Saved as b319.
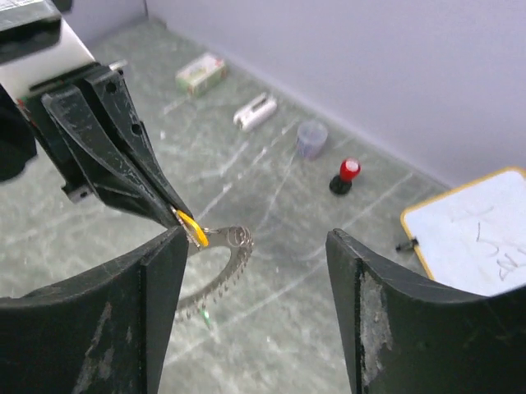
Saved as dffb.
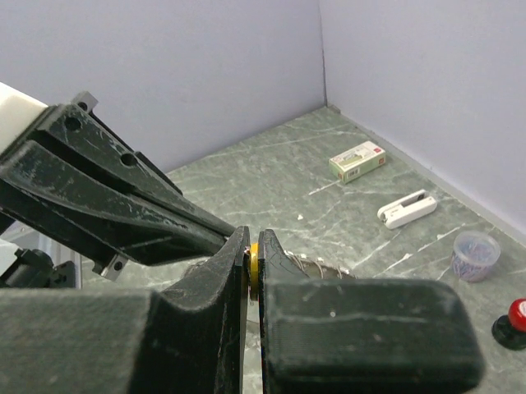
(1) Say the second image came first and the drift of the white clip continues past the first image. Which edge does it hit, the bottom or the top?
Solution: The top.
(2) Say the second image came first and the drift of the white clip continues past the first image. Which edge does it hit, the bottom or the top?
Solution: The top.
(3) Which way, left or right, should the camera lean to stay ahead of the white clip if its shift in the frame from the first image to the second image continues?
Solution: Right.
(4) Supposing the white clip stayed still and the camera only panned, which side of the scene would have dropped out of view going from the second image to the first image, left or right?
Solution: Left.
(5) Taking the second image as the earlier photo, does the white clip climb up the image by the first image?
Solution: Yes.
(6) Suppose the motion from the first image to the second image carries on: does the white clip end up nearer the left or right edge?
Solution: Right.
